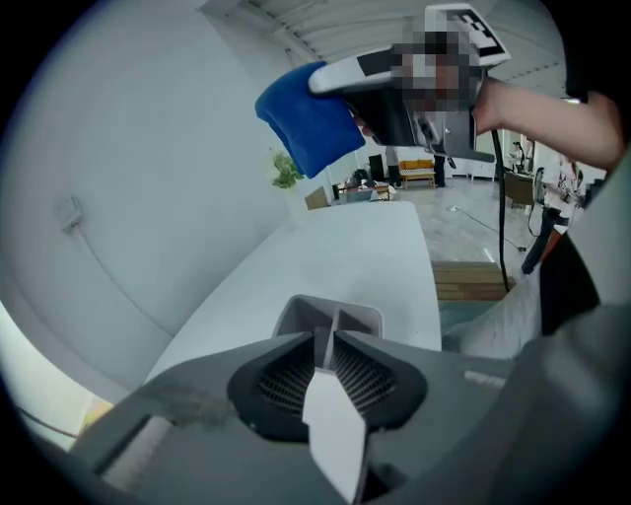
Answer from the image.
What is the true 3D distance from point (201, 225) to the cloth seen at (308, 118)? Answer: Somewhere around 63.3 cm.
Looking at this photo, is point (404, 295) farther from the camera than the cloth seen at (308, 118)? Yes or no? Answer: yes
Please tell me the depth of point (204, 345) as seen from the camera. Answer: Looks like 27.4 cm.
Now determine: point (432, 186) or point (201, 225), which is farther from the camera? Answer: Point (432, 186), I'd say.
